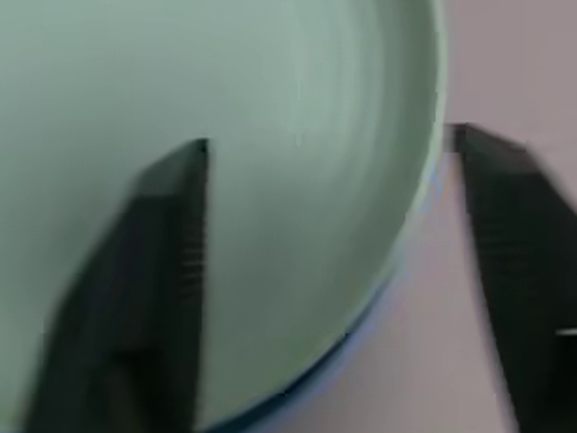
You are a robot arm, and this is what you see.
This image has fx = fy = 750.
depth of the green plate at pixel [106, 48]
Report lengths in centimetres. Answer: 22.0
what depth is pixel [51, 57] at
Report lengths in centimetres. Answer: 22.2
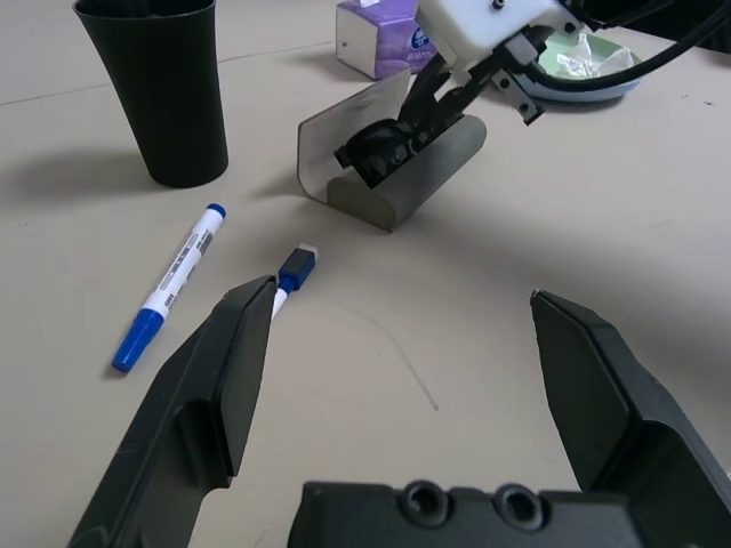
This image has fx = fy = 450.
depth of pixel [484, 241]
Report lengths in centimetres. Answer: 31.8
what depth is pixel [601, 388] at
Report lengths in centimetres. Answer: 8.8
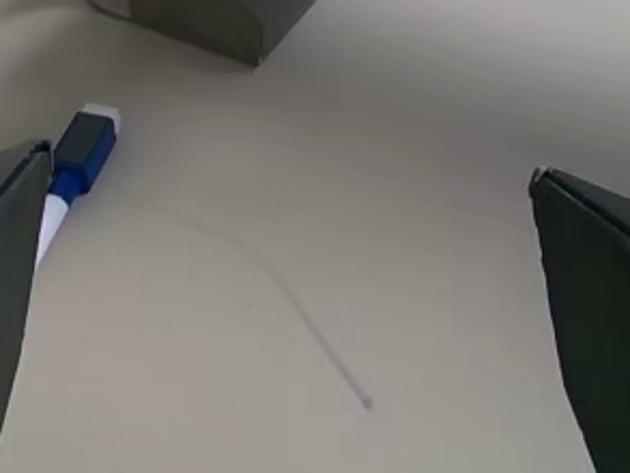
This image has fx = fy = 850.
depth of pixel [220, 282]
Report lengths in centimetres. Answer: 25.2
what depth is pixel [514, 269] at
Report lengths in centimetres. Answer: 25.9
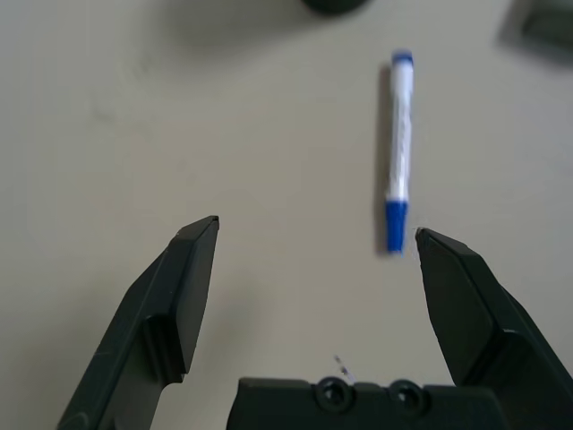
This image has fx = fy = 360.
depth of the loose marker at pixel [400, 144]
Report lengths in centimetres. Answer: 22.2
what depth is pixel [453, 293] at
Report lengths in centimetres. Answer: 10.0
